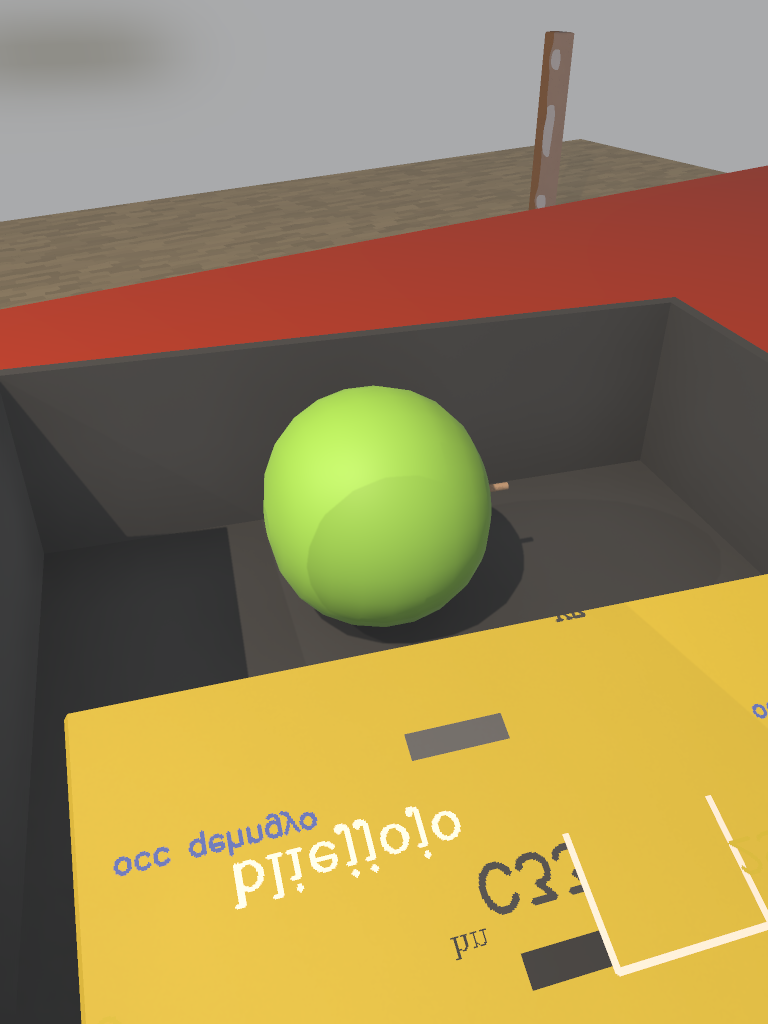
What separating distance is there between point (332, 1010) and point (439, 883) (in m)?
0.03

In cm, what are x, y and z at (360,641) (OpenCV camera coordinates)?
(-0.8, 4.2, 28.0)

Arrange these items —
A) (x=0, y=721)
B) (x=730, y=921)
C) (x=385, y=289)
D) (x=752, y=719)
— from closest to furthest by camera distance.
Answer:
(x=730, y=921) < (x=752, y=719) < (x=0, y=721) < (x=385, y=289)

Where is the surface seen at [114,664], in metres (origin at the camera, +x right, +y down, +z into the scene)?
(-0.085, 0.048, 0.271)

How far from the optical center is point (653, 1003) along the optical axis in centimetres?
14.5

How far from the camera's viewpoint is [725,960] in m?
0.15

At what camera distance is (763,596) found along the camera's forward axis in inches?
7.81

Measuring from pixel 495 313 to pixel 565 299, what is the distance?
54 millimetres

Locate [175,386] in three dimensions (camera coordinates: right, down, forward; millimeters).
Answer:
(-73, -44, 298)

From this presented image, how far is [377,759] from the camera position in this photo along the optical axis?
0.17 m

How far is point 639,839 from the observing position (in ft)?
0.53

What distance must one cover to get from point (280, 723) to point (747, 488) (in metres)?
0.21

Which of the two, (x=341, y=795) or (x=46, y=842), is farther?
(x=46, y=842)

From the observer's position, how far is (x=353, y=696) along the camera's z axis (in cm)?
17.3

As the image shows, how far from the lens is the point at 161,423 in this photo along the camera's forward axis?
304 millimetres

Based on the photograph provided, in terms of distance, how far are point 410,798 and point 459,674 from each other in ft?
0.09

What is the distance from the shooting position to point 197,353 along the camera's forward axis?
0.29 metres

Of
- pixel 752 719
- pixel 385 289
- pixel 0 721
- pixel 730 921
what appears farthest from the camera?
pixel 385 289

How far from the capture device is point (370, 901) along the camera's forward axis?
15.0 centimetres

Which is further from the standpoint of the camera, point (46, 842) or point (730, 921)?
point (46, 842)

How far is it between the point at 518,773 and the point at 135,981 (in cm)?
7.6

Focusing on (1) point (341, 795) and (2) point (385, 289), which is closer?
(1) point (341, 795)

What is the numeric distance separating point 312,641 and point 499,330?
0.14 m
